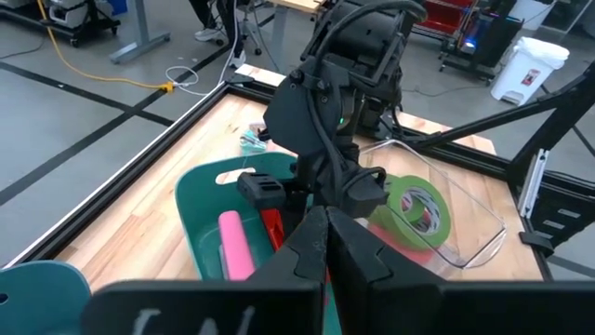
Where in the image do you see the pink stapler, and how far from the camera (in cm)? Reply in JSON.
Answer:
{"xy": [232, 247], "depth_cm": 36.9}

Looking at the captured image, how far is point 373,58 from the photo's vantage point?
276mm

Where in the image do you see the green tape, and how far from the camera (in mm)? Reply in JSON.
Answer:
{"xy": [416, 207], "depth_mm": 512}

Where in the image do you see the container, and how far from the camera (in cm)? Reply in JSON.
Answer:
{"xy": [483, 228], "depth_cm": 58.6}

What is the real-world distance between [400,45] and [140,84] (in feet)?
8.021

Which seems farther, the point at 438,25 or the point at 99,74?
the point at 438,25

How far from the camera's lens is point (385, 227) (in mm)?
476

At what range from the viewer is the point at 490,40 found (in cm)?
350.1

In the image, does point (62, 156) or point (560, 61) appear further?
point (560, 61)

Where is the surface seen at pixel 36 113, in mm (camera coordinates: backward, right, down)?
(-1825, -1613, -350)

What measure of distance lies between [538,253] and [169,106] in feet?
7.153

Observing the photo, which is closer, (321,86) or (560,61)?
(321,86)

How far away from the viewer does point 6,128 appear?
1681 mm

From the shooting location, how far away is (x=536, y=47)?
3.005 m

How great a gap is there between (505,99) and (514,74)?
10.86 inches

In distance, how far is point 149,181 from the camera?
1.703 feet

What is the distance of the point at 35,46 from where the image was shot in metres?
2.377

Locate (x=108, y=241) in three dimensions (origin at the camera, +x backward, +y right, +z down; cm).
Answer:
(-42.6, -27.4, 10.2)

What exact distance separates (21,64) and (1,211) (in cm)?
145.2

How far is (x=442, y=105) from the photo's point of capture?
295.5cm

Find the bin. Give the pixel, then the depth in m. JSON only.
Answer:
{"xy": [201, 214], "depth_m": 0.437}
